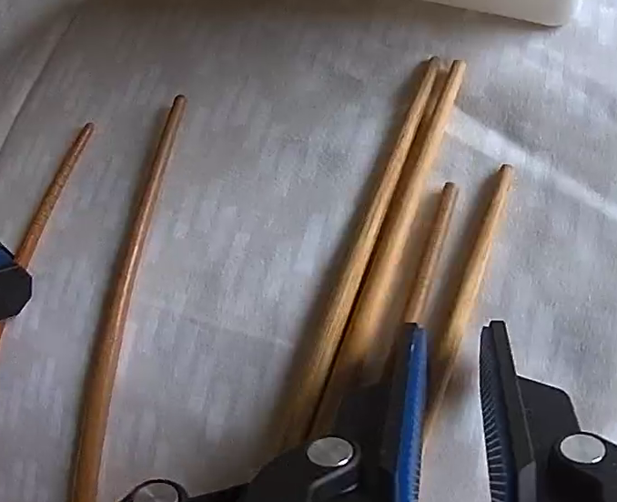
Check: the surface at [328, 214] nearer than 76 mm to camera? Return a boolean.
false
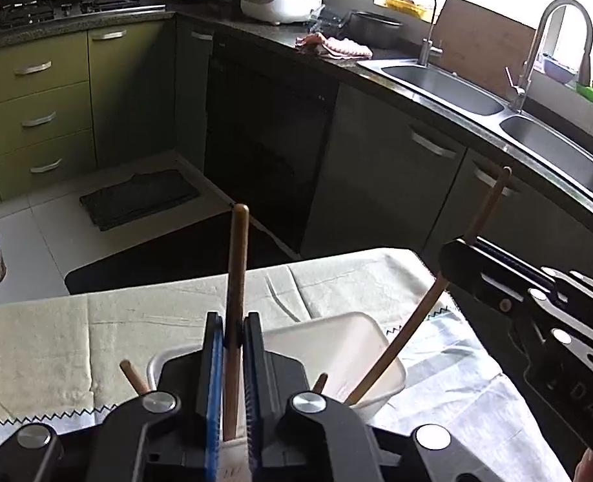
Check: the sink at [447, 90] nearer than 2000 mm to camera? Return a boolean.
true
